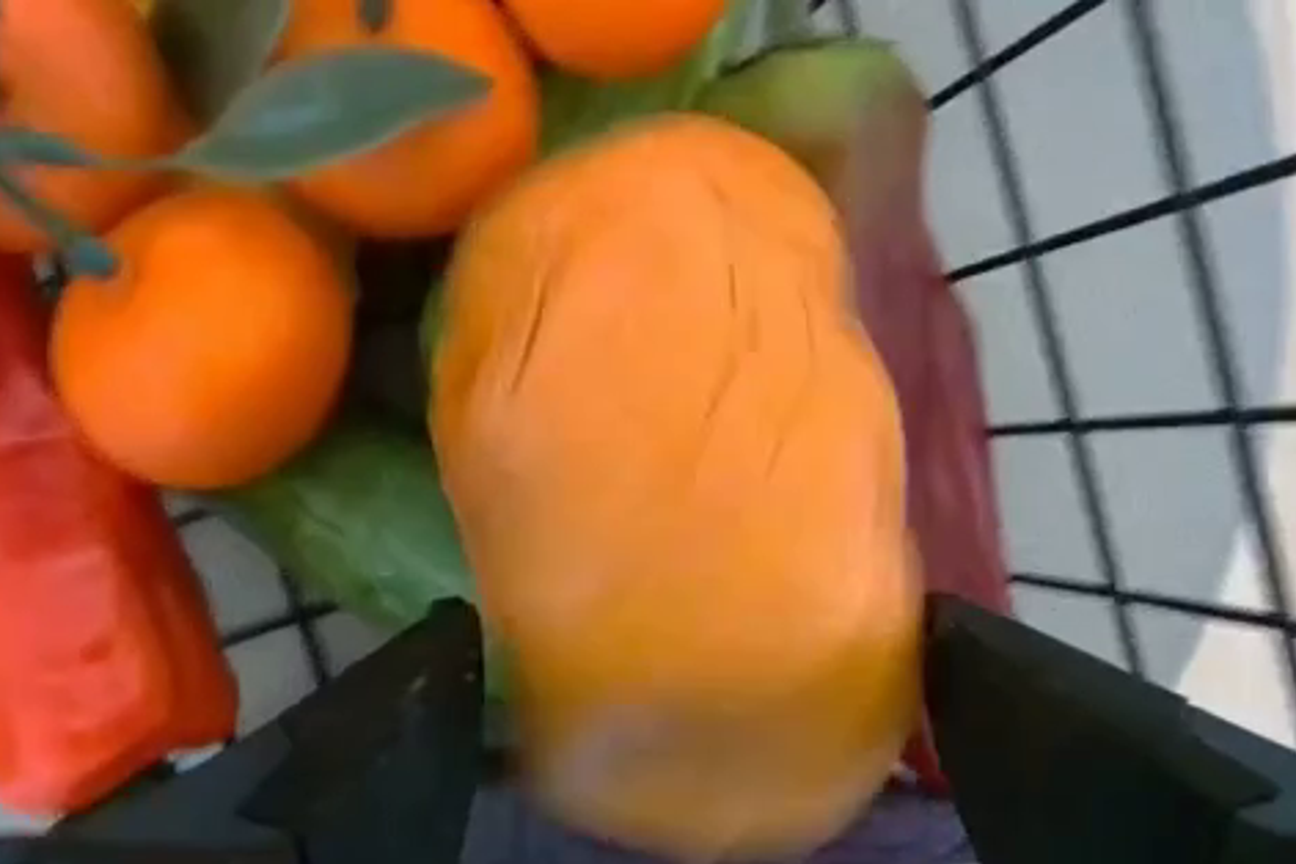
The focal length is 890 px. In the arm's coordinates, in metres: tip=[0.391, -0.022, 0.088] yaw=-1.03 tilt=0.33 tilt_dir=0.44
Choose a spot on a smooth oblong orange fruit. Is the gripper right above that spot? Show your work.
Smooth oblong orange fruit: at (678, 471)
Going straight down, the gripper lands at: (693, 644)
Error right in the image ≈ -0.003 m
Error up in the image ≈ 0.022 m
Image right, in the arm's axes = (cos(yaw), sin(yaw)) = (cos(-1.03), sin(-1.03)) = (0.515, -0.857)
Image up, in the arm's axes = (-sin(yaw), cos(yaw)) = (0.857, 0.515)
Move = error right · image right + error up · image up = -0.003 · (0.515, -0.857) + 0.022 · (0.857, 0.515) = (0.017, 0.014) m
New position = tip + move = (0.391, -0.022) + (0.017, 0.014) = (0.408, -0.008) m
Length of the move = √(0.017² + 0.014²) = 0.022 m
Lined up (within 0.02 m)? 0.022 ≥ 0.02, so no
